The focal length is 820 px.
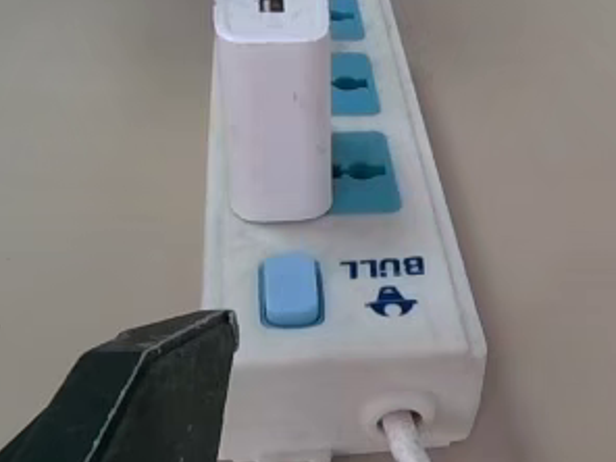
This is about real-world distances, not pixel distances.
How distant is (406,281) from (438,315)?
1.1 centimetres

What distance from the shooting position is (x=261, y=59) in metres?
0.165

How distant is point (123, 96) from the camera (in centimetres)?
30.2

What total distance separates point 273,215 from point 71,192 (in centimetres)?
9.6

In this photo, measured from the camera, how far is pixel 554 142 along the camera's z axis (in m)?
0.292

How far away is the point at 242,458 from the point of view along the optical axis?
0.179 meters

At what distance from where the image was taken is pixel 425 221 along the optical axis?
7.66 inches

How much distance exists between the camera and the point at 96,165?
0.890 ft

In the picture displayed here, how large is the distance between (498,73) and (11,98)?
0.180m

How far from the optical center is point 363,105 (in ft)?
0.766

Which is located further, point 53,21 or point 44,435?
point 53,21

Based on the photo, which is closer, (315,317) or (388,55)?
(315,317)

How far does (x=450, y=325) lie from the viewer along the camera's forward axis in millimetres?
171

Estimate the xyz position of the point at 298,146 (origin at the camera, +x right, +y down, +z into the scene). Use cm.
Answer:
(-0.2, -1.8, 17.8)

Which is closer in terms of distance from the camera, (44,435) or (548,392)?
(44,435)

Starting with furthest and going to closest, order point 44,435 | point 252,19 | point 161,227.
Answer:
1. point 161,227
2. point 252,19
3. point 44,435

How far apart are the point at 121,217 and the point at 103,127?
47 millimetres

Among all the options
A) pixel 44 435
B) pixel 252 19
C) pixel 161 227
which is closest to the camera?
pixel 44 435

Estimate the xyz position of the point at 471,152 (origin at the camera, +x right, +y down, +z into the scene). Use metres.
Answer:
(0.057, -0.027, 0.285)

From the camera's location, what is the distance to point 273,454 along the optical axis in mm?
178

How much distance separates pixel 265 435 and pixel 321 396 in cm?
1.6

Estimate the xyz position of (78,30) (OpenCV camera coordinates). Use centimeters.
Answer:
(-8.8, -7.8, 33.5)

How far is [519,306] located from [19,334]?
0.133 m
